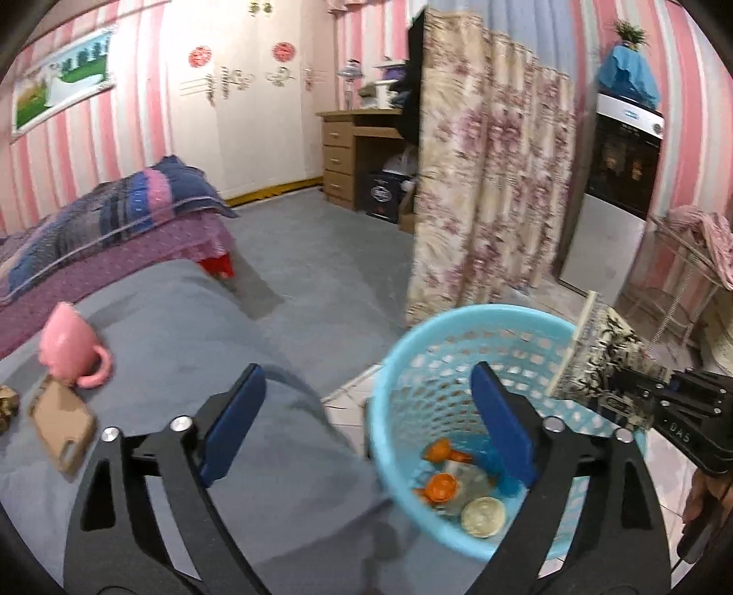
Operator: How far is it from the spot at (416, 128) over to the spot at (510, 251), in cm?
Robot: 73.6
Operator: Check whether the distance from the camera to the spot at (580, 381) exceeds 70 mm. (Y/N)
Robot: Y
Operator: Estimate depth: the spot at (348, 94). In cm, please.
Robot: 199.1
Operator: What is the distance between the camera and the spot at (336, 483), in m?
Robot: 0.148
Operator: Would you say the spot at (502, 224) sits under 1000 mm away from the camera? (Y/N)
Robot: Y
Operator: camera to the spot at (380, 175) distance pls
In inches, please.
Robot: 69.3
